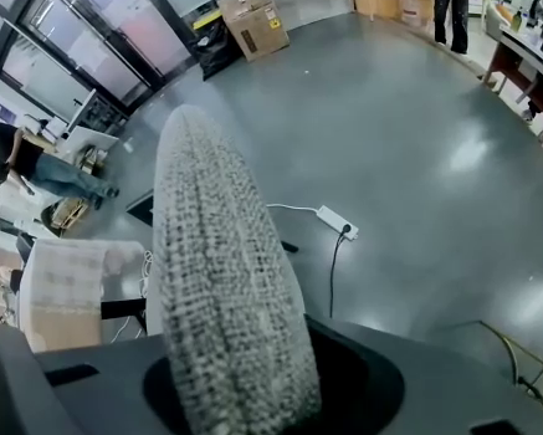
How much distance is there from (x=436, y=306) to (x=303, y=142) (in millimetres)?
1038

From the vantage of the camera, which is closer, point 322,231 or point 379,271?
point 379,271

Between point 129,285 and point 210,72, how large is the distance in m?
2.316

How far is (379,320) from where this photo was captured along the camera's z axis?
0.614 metres

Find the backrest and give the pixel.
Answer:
(226,325)

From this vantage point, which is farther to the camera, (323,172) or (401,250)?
(323,172)

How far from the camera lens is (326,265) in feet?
2.517

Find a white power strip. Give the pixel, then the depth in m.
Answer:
(334,221), 0.787 m

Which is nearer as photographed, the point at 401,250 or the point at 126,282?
the point at 401,250

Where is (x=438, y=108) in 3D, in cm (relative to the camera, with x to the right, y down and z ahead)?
(99.2, -66.9, 81.5)

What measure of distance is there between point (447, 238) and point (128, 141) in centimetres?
337.4

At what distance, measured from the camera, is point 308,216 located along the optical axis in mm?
873

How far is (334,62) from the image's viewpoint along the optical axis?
1.254 m

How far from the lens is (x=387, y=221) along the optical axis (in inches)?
28.87

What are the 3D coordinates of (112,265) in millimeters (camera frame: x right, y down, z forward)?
(-594, 172, 571)

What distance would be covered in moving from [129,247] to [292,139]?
1.000 m

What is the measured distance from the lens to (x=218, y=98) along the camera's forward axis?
1604 millimetres

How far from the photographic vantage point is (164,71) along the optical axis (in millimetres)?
2239

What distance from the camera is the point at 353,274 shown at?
0.714 m
